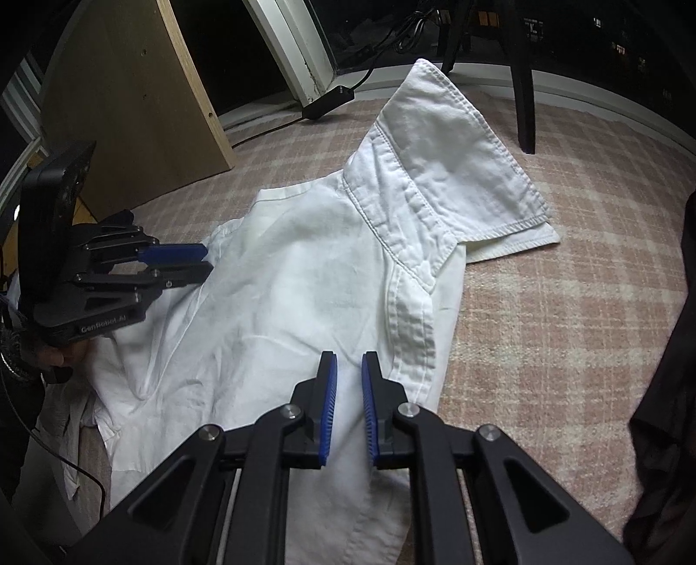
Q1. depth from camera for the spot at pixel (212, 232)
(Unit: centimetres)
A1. 21.4 cm from the camera.

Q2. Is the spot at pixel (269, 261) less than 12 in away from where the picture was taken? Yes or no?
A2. yes

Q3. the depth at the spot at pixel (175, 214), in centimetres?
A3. Estimated at 27.3 cm.

